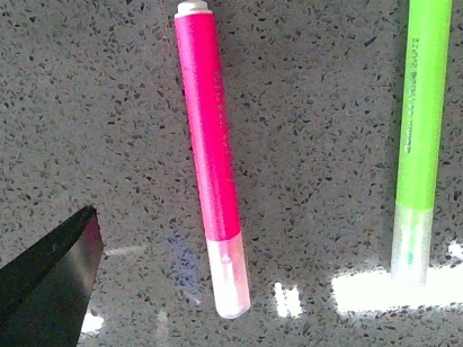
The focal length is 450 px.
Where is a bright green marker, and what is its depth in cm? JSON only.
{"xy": [420, 128], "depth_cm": 17.4}
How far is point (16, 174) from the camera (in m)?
0.20
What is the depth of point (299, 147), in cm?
18.9
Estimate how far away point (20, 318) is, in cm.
7.1
